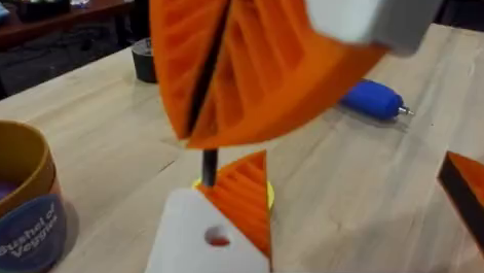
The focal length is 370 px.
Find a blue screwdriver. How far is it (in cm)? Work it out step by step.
Pixel: (371, 99)
Opposite edges: (373, 116), (385, 85)
Span in pixels = sqrt((385 - 373)**2 + (116 - 85)**2) = 33 px
Physical span ~ 4.5 cm
Depth = focal length * physical span / span in pixels = 370 * 4.5 / 33 = 50.5 cm
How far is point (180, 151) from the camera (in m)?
0.47
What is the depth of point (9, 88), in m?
2.46
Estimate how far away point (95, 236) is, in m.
0.36
